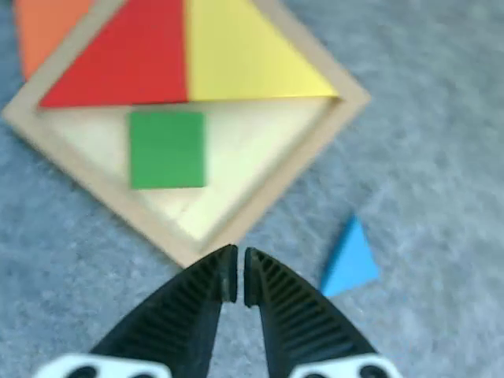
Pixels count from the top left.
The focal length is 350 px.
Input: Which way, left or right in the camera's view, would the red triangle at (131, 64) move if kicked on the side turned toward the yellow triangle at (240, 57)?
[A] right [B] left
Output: B
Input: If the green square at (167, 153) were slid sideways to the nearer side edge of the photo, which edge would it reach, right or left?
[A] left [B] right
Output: A
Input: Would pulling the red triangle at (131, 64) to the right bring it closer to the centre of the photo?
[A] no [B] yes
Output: B
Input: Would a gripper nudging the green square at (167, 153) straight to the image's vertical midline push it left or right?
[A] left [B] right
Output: B
